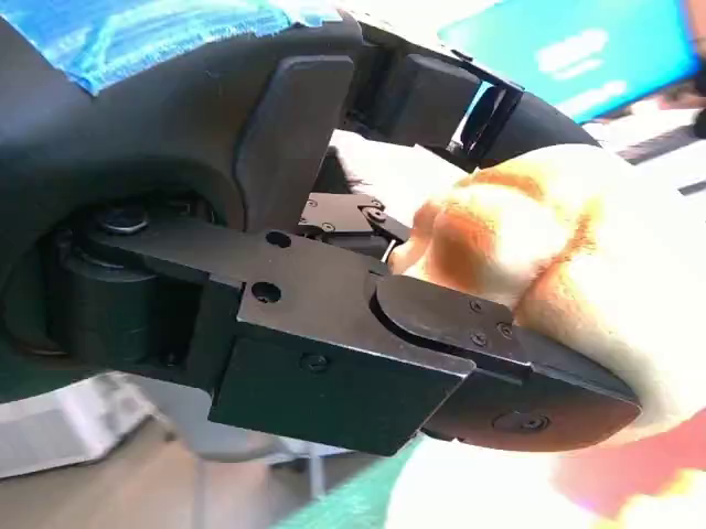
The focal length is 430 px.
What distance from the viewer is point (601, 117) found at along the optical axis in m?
0.99

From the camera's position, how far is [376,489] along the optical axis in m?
0.37

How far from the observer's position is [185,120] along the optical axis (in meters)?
0.06

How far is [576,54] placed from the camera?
95.9 centimetres

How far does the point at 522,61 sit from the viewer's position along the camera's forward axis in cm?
97.4

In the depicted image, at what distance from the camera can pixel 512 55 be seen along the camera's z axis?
0.97 meters

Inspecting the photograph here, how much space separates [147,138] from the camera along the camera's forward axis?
0.181 ft

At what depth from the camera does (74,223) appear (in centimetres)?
5.6
